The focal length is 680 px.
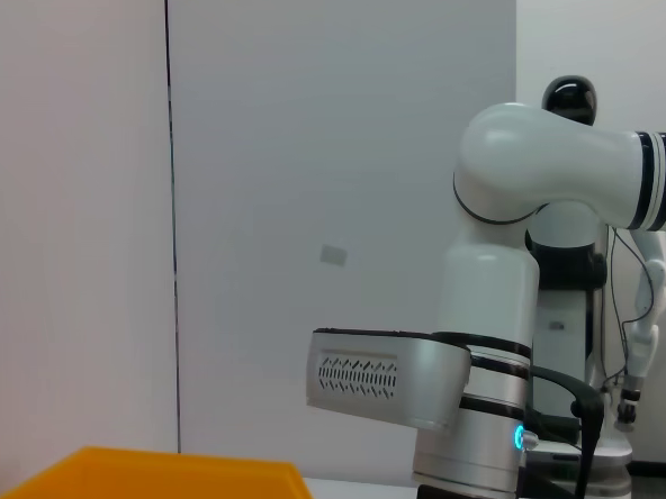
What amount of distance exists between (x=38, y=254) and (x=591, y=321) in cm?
232.1

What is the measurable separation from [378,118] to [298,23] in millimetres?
144

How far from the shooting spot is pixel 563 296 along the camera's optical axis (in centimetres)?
247.7

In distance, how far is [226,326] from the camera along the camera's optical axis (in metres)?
0.84

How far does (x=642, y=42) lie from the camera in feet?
8.54

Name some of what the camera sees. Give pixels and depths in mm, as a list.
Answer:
- grey wall (336, 186): 803 mm

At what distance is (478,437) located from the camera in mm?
432

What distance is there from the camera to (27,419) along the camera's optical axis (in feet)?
1.99

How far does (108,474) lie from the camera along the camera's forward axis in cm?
55.6

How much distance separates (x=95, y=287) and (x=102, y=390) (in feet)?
0.36

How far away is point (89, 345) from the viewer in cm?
68.9

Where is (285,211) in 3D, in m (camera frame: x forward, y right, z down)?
(0.817, -0.057, -0.045)

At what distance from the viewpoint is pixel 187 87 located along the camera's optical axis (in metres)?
0.82

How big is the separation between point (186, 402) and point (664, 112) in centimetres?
237.3

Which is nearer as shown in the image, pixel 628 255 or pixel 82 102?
pixel 82 102

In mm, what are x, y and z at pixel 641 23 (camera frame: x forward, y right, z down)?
(2598, 1142, -841)

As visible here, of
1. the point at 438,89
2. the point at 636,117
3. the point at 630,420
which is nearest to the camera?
the point at 438,89

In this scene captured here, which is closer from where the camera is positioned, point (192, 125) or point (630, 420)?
point (192, 125)
